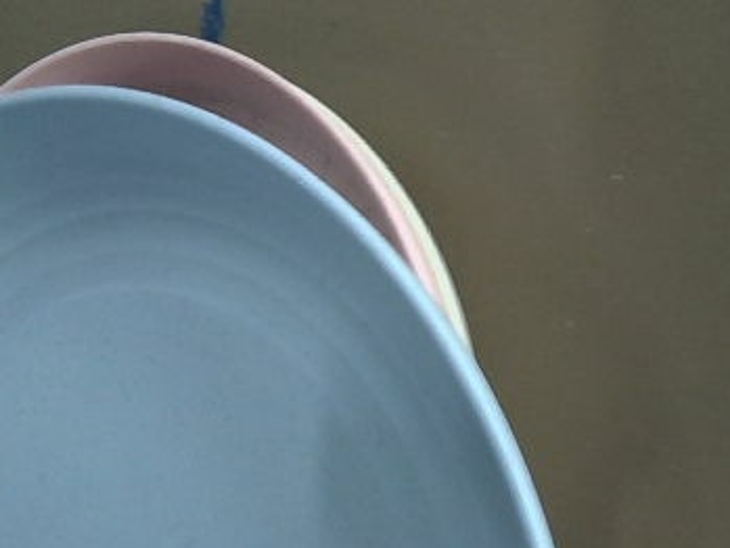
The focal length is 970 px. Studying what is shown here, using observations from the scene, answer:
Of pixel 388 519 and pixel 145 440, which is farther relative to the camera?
pixel 145 440

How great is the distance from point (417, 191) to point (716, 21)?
0.312 ft

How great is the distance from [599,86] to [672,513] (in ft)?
0.363

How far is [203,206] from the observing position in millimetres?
206

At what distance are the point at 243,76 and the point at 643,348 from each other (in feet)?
0.415

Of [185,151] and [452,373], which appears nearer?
[452,373]

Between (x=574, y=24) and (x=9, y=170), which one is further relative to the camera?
(x=574, y=24)

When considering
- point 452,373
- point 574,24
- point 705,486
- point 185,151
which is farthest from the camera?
point 574,24

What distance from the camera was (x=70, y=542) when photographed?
226 mm

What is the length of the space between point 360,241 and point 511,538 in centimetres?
6.2

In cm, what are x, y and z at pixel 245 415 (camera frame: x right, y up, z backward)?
(-2.4, -2.9, -20.7)

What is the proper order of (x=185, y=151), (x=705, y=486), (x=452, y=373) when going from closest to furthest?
(x=452, y=373) → (x=185, y=151) → (x=705, y=486)

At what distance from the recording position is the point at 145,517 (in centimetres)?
21.7

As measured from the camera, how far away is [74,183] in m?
0.216

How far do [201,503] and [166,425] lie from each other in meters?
0.018

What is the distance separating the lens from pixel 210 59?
0.267 m

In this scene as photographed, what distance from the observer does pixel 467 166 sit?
0.270 metres

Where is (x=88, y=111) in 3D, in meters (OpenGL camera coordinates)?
(-0.056, 0.033, -0.205)

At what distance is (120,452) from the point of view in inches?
8.64

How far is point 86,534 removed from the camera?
0.224 metres

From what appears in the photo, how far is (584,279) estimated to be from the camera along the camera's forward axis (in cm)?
24.9

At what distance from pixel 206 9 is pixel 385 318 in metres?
0.178

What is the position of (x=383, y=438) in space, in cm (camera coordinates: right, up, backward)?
(0.4, -3.2, -19.4)
